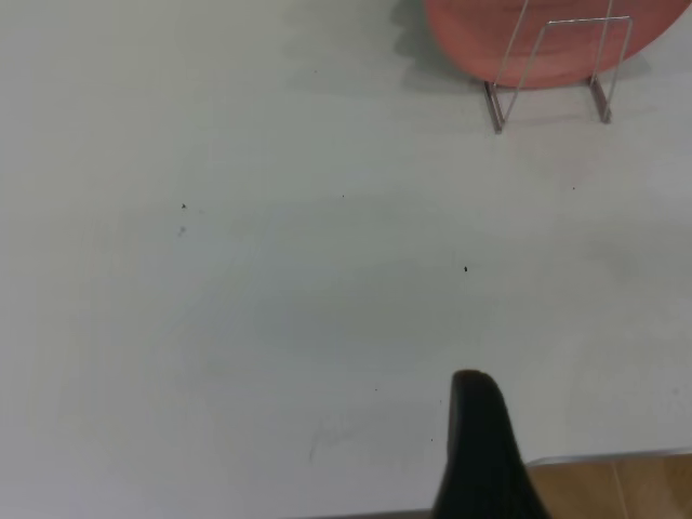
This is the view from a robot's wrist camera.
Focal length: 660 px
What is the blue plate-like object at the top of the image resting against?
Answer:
It is red, against a wire stand.
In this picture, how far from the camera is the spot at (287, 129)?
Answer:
Looks like 53.4 cm.
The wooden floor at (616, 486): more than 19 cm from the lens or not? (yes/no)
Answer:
Yes.
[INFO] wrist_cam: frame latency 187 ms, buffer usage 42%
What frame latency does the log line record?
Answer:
The recorded frame latency is 187 ms.
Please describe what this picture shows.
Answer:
The picture shows a pale, slightly marked surface with a reddish rounded object and a wire stand at the top, a dark gripper finger at the bottom, and a brown area in the lower right corner.
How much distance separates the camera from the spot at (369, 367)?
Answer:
About 44.1 cm.
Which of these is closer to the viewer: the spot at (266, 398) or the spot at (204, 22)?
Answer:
The nearer one is the spot at (266, 398).
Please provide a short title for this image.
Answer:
Pale Surface Viewed from a Gripper Camera
